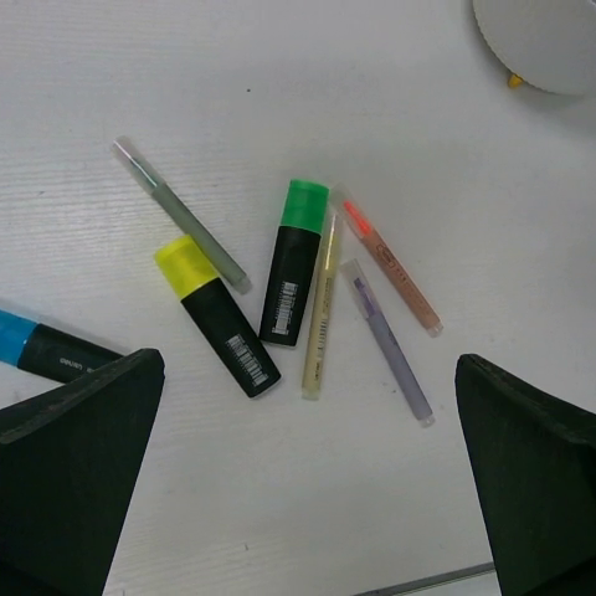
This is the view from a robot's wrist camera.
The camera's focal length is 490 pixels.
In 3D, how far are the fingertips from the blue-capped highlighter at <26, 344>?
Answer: Around 19 centimeters.
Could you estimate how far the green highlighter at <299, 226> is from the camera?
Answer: Around 30 centimeters.
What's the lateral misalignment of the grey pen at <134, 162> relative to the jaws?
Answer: Left 11 centimeters.
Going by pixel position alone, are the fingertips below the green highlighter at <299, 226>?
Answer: Yes.
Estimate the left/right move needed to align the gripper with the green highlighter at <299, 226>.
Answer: Left 1 centimeter.
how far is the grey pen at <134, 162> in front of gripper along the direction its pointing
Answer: Around 17 centimeters.
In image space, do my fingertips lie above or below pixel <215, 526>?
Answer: The fingertips appear above pixel <215, 526> in the frame.
